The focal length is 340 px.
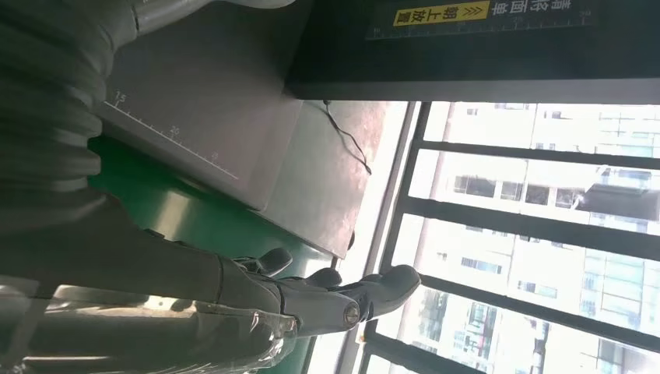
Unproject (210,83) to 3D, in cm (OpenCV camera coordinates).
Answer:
(-10.5, -9.5, 29.5)

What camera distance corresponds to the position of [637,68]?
0.757ft

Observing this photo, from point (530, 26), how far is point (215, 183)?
31.0 cm

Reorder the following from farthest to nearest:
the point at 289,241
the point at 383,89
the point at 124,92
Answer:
1. the point at 289,241
2. the point at 383,89
3. the point at 124,92

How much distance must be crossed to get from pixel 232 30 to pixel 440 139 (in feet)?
9.564

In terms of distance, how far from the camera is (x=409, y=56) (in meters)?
0.315

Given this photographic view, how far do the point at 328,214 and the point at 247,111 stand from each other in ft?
0.910

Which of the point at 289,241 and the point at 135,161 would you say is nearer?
the point at 135,161

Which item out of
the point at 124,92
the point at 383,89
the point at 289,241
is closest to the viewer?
the point at 124,92

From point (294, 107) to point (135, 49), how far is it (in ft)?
0.646

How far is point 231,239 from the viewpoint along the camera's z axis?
41.3 cm

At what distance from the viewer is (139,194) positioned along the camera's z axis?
303 millimetres

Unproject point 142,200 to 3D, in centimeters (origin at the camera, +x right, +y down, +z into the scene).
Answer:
(-17.1, 0.8, 30.6)

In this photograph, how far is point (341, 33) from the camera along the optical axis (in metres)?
0.363

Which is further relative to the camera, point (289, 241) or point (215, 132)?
point (289, 241)

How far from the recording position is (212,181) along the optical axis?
1.053 feet

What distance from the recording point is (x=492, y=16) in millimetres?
292

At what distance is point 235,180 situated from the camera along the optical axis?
34.4 centimetres

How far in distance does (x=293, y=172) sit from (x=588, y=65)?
333mm

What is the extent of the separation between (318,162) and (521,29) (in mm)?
314

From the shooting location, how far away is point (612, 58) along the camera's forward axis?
240 mm

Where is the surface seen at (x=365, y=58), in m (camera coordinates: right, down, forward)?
(0.037, -0.134, 0.338)
